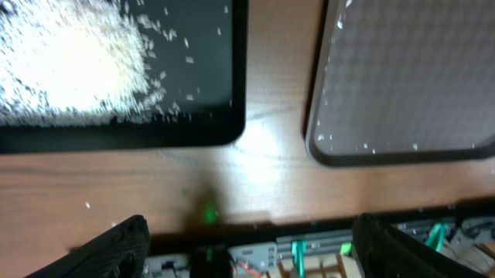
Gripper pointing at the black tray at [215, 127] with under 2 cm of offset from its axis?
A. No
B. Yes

A. No

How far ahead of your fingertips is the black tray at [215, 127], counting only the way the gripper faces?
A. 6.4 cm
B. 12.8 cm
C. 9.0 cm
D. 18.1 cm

D. 18.1 cm

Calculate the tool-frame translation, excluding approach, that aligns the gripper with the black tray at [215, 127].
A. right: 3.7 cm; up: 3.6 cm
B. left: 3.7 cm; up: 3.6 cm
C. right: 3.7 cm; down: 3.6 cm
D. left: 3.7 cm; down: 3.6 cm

D. left: 3.7 cm; down: 3.6 cm

